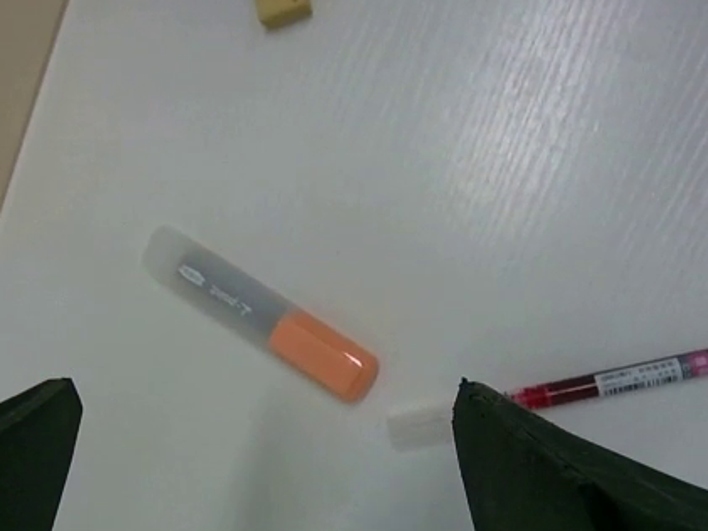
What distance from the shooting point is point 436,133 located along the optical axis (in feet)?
0.92

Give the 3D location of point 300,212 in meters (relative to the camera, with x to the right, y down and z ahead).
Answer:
(-0.024, -0.023, 0.292)

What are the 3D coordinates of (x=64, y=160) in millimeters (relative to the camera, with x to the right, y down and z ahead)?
(-143, -52, 317)

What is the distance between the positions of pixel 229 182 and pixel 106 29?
99 mm

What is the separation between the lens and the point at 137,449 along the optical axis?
1.005 ft

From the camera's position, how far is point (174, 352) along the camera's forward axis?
303 millimetres

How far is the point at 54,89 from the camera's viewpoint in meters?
0.32

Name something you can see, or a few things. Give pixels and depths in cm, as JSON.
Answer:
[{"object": "orange marker", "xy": [263, 318], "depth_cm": 29.2}]

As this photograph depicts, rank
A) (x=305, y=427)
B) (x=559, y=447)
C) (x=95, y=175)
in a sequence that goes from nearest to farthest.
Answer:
(x=559, y=447)
(x=305, y=427)
(x=95, y=175)

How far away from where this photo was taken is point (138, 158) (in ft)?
1.01

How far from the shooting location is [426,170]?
28.0 centimetres

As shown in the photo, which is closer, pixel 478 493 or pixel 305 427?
pixel 478 493

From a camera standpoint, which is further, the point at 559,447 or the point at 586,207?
the point at 586,207

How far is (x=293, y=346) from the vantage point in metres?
0.28

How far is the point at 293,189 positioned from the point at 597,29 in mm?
134

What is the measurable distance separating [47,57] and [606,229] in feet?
0.88

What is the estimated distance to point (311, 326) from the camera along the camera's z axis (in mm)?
278

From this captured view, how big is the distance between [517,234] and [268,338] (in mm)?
114
